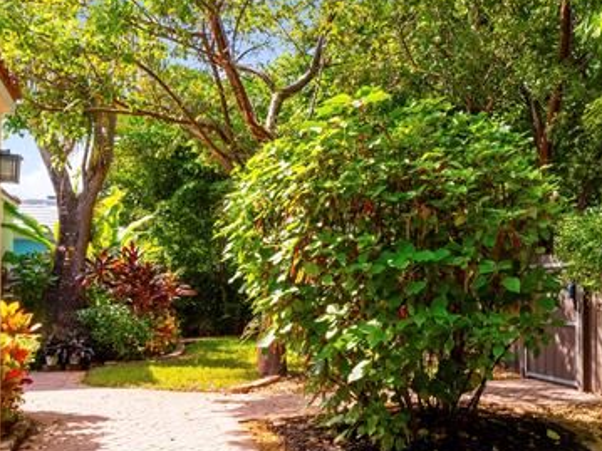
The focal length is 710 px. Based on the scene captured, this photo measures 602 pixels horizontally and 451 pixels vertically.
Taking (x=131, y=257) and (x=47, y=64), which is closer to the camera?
(x=47, y=64)

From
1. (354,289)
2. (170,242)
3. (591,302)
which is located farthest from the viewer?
(170,242)

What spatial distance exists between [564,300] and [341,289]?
17.3ft

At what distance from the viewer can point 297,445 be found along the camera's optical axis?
6.06 metres

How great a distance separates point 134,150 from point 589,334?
13998mm

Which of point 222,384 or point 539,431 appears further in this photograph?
point 222,384

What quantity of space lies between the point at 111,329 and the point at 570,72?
9.15 metres

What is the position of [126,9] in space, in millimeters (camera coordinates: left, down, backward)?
(1791, -2290, -8402)

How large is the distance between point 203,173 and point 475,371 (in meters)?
14.8

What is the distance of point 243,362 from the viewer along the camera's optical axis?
12538mm

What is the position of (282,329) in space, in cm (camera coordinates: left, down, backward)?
(13, 81, -558)

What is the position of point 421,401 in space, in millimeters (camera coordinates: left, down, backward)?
(-978, 1434, -5619)

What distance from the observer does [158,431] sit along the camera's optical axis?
23.1 ft

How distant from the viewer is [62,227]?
51.4ft

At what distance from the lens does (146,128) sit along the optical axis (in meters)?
18.7

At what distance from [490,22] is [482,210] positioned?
540 centimetres

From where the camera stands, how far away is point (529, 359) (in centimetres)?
1049

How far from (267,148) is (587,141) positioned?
584 cm

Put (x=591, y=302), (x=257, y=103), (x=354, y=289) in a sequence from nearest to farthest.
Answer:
(x=354, y=289), (x=591, y=302), (x=257, y=103)

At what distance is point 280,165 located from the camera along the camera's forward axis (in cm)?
571

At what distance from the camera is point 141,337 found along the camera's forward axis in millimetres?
14005

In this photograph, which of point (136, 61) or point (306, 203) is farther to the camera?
point (136, 61)

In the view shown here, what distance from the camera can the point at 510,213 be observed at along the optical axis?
509cm
